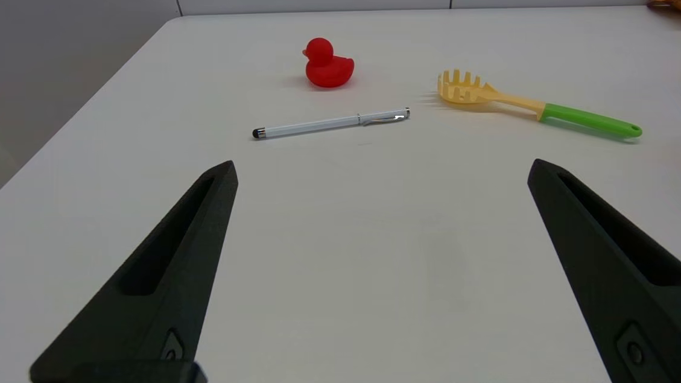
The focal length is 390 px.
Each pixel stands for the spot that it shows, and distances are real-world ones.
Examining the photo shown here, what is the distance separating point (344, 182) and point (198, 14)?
452 millimetres

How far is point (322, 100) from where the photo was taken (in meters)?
0.383

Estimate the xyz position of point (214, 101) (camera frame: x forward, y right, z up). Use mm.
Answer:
(392, -125, 90)

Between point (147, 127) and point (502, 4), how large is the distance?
0.520 m

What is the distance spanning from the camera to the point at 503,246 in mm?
236

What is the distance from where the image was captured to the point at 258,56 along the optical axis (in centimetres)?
46.8

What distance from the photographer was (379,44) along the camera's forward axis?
48.4cm

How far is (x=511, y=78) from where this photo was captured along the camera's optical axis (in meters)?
0.403

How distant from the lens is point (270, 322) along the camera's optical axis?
20.8 cm

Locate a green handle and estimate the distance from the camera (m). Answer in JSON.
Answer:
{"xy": [584, 119], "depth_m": 0.317}

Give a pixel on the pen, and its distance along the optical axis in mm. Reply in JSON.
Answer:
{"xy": [330, 124], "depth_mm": 343}

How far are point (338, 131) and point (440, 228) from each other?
0.445 feet

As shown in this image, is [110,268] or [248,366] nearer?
[248,366]

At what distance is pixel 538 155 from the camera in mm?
302

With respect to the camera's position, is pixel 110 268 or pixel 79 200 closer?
pixel 110 268

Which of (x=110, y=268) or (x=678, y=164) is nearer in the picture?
(x=110, y=268)

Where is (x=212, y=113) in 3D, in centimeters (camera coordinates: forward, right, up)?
(37.4, -12.1, 7.5)

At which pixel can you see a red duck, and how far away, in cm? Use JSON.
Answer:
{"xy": [327, 64], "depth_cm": 39.1}

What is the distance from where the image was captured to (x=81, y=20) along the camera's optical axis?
59.0 cm

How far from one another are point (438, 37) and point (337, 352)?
1.421 feet
